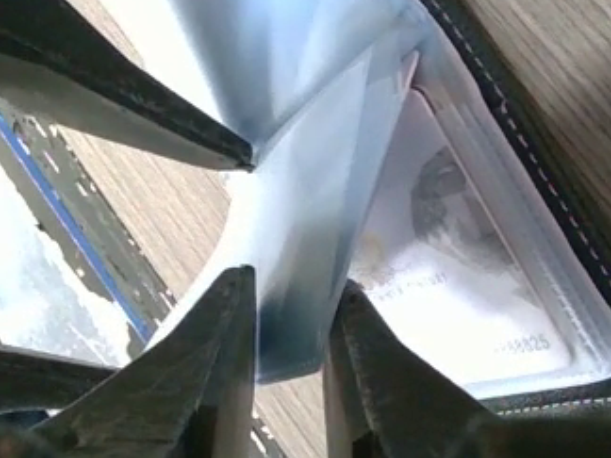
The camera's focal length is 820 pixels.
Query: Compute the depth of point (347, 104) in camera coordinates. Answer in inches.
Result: ~5.7 in.
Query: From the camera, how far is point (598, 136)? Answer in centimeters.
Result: ~12.4 cm.
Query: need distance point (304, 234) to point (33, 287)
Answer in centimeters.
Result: ~43.9 cm.
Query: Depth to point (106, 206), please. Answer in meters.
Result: ~0.341 m.
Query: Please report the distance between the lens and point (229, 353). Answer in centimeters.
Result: ~10.7 cm.
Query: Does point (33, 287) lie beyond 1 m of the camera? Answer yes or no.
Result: No.
